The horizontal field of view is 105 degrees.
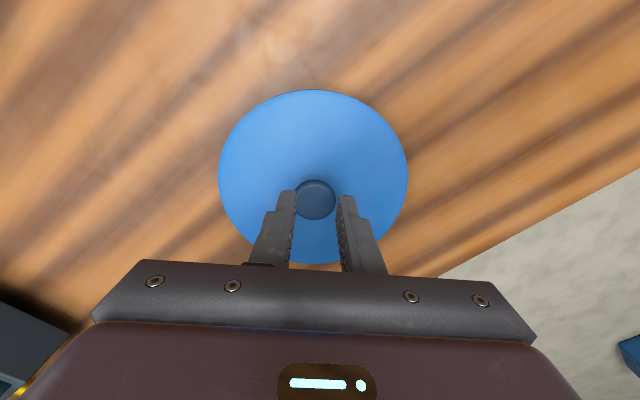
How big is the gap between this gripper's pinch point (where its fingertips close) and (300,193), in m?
0.03

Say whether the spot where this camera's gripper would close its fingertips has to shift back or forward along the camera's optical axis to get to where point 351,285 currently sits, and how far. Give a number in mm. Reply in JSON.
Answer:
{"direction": "back", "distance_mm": 92}

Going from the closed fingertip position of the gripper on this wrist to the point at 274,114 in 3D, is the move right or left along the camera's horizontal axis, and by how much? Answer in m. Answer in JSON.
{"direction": "left", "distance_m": 0.031}

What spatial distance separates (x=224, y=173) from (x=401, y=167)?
0.15m

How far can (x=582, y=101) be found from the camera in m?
0.19

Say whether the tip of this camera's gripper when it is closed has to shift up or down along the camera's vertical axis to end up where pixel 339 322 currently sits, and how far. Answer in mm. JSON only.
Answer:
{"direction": "down", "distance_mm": 27}

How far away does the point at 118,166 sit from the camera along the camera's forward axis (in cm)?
20.7

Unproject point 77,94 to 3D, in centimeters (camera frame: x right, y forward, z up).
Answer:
(-17.9, 18.1, 7.8)

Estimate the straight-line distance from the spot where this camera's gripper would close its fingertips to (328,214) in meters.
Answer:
0.04

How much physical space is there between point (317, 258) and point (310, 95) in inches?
5.96

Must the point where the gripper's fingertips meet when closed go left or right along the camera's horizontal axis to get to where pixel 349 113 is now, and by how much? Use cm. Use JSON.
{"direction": "right", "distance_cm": 2.4}

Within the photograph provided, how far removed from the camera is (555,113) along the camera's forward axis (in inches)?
7.76

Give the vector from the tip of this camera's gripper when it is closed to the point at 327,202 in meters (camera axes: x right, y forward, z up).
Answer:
(0.008, 0.033, 0.002)

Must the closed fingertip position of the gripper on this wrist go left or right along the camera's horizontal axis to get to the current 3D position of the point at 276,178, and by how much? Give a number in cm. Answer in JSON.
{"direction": "left", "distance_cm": 3.4}

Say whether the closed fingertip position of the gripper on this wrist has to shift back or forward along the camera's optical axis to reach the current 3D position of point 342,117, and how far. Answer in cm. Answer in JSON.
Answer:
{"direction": "forward", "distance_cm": 2.0}

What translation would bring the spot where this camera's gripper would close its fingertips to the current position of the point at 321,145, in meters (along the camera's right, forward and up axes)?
(0.003, 0.029, 0.047)

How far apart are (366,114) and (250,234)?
147mm

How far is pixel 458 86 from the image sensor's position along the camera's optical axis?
186mm

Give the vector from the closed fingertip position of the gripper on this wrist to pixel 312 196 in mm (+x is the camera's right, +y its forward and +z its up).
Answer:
(-4, 30, 7)

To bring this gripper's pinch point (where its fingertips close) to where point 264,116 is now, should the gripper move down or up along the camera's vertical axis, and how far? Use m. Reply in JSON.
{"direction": "up", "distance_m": 0.066}
